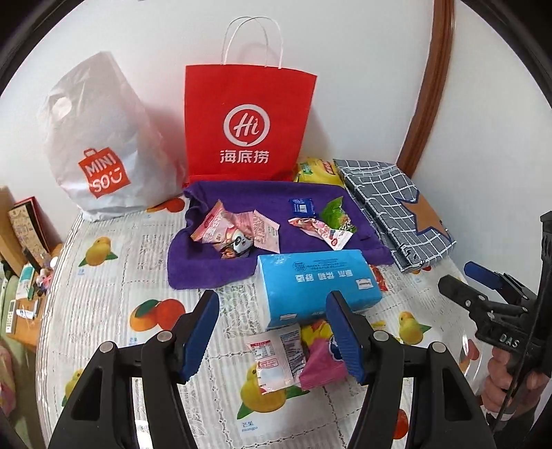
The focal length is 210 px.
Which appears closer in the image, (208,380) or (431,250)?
(208,380)

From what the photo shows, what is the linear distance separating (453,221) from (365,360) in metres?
0.696

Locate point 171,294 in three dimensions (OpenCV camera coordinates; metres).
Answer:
(-0.141, 0.076, 0.267)

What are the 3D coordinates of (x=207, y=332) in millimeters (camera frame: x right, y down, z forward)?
(-31, 44, 91)

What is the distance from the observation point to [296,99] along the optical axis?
0.322 m

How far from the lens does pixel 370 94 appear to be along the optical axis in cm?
45.2

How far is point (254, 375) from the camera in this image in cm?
21.1

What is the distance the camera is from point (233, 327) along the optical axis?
251 mm

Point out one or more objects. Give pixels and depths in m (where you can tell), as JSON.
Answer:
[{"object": "blue tissue pack", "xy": [317, 283], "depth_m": 0.245}, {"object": "purple cloth", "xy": [207, 269], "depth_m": 0.269}, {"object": "red paper bag", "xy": [247, 128], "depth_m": 0.350}, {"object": "white plastic bag", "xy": [100, 145]}]

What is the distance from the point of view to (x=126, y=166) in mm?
284

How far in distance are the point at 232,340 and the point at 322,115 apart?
0.544 meters

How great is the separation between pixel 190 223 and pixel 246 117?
0.212 metres

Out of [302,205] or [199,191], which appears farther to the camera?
[302,205]

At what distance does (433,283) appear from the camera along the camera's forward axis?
0.346 meters

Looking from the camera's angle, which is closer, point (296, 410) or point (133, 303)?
point (296, 410)

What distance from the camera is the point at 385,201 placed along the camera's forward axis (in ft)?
1.584

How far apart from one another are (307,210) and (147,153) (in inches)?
12.74

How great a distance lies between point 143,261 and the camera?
29.3cm
